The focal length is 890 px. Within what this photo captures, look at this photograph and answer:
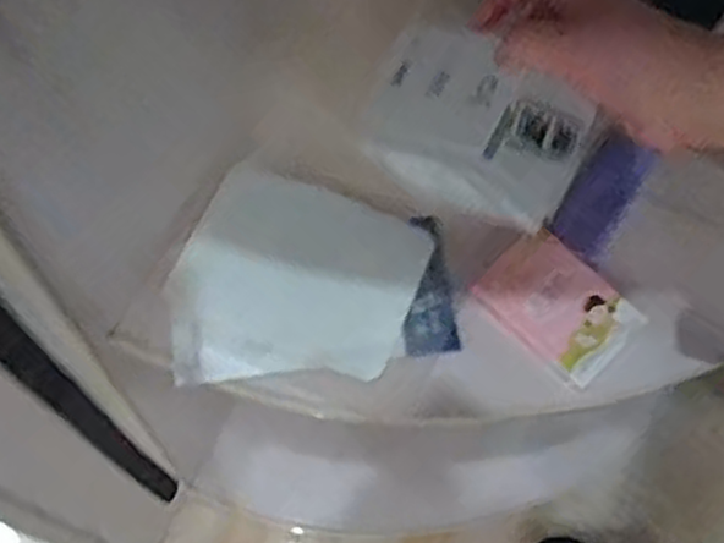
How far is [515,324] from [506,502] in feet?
2.04

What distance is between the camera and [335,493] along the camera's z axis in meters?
1.10

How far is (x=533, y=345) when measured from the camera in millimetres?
582

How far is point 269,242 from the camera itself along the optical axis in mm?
588

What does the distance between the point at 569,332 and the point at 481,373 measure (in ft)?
0.21

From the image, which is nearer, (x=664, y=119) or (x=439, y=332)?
(x=664, y=119)

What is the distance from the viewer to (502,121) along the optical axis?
0.42 m

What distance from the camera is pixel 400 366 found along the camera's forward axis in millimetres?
567

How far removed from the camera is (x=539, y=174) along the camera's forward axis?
1.453ft

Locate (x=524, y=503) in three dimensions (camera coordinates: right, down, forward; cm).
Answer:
(20.8, 29.8, 114.5)

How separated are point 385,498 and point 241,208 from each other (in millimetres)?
614

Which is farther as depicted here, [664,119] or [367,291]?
[367,291]

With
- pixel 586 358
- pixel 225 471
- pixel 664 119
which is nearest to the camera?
pixel 664 119

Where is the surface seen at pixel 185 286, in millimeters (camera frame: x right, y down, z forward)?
(-113, 10, 570)

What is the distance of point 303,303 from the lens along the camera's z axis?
575 mm

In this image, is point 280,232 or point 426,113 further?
point 280,232

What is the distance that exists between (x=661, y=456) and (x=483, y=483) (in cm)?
24.4

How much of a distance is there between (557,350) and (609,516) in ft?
2.19

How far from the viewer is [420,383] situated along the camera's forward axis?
568mm

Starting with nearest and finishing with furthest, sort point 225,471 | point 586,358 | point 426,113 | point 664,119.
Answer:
point 664,119, point 426,113, point 586,358, point 225,471

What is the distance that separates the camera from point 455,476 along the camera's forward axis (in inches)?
44.58

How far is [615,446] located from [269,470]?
457 millimetres

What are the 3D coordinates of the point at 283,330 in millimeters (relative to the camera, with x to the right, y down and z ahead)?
(-50, 38, 567)
